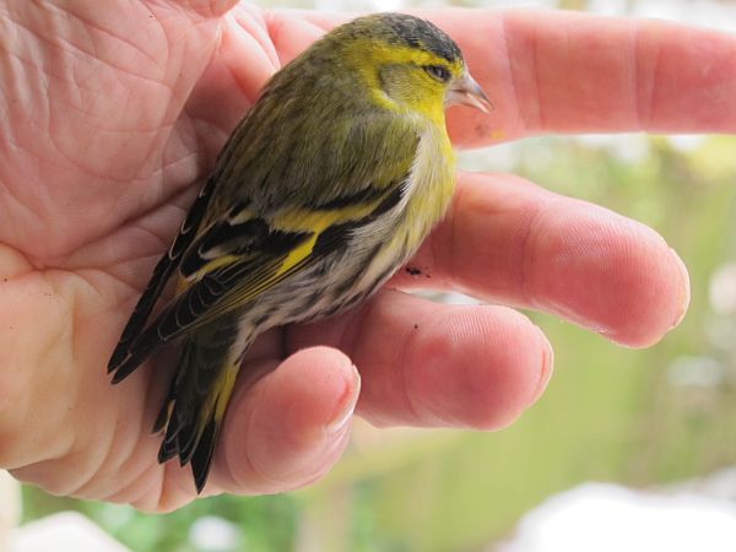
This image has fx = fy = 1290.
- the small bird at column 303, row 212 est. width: 40mm
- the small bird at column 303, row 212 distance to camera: 244mm
